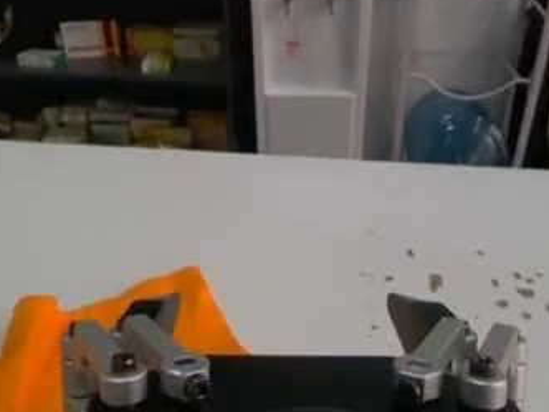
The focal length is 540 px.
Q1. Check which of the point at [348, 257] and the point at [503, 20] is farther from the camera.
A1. point at [503, 20]

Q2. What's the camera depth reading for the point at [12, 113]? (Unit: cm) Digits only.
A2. 202

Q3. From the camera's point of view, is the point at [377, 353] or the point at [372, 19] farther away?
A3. point at [372, 19]

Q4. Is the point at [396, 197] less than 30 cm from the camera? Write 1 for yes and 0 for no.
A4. 0

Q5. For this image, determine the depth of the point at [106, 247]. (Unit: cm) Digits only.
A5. 39

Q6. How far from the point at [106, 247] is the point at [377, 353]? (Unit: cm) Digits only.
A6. 20

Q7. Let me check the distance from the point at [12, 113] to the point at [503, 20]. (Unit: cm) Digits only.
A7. 175

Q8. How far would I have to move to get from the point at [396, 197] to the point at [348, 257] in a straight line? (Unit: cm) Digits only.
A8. 8

